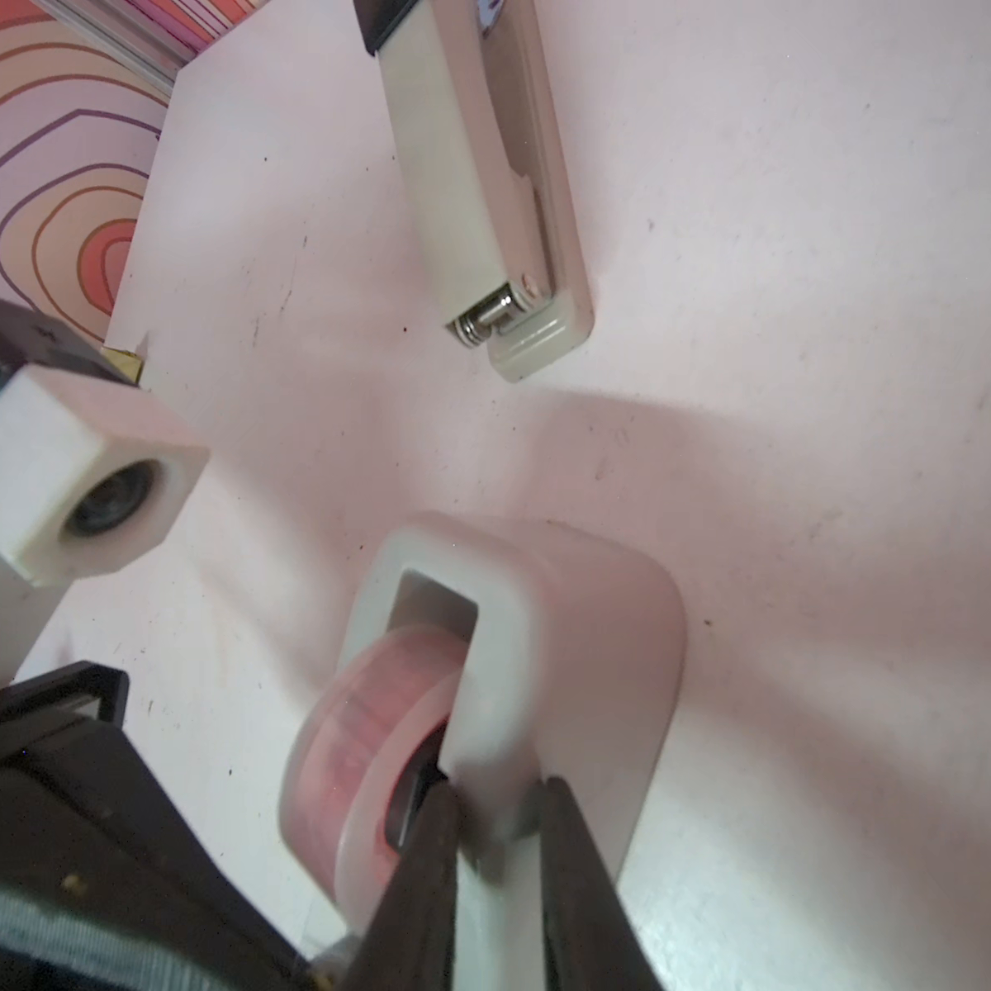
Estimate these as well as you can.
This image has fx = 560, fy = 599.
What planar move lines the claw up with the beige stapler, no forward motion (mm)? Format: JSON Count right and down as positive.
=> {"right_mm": -9, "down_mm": -89}
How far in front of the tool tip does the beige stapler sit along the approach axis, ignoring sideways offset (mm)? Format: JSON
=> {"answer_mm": 97}
